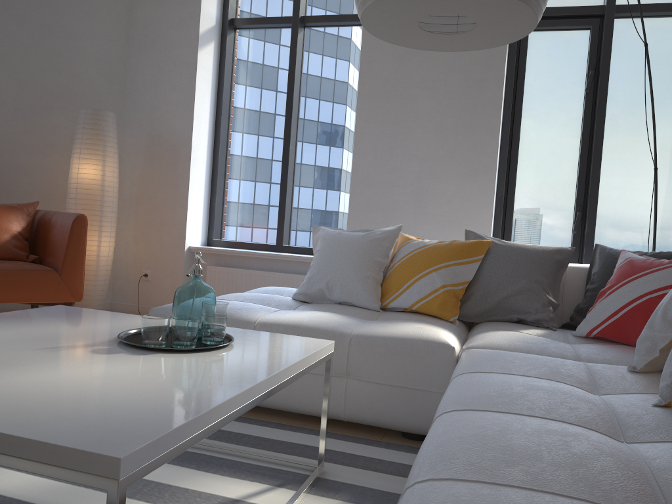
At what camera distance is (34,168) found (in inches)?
174

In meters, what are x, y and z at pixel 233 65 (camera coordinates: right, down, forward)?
(-0.87, -1.57, 4.92)

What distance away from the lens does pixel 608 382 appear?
5.59 ft

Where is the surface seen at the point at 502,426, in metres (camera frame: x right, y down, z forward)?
(0.34, 0.35, 1.18)

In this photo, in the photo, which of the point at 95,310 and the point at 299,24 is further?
the point at 299,24

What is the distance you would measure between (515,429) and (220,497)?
930mm

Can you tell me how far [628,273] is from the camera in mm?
2405

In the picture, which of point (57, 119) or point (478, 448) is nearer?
point (478, 448)

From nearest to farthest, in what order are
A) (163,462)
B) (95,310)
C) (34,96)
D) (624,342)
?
(163,462), (95,310), (624,342), (34,96)

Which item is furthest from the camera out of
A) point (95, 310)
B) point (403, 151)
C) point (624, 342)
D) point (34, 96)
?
point (34, 96)

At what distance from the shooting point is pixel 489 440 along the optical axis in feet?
3.59

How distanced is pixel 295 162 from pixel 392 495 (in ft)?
11.1

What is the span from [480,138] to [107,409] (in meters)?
3.33

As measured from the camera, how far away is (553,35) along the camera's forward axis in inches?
165

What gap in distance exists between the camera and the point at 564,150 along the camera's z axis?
13.7 feet

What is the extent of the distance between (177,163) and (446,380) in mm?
3140

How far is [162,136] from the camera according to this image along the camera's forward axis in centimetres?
460

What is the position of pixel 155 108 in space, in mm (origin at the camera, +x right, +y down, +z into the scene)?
(-1428, -1137, 4613)

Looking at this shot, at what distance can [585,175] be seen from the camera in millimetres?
4106

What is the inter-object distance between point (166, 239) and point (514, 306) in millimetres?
2899

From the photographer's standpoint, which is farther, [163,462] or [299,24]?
[299,24]

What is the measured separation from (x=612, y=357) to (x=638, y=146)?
99.1 inches

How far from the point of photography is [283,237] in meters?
4.68
